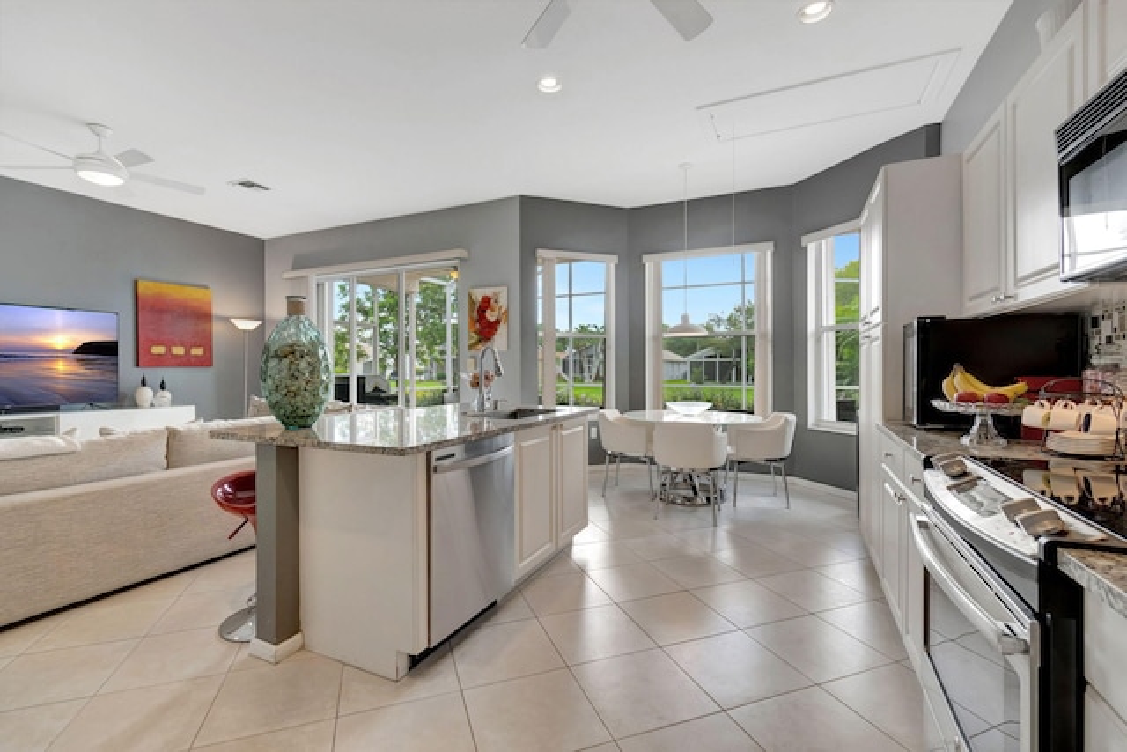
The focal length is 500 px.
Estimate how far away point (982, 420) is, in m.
1.916
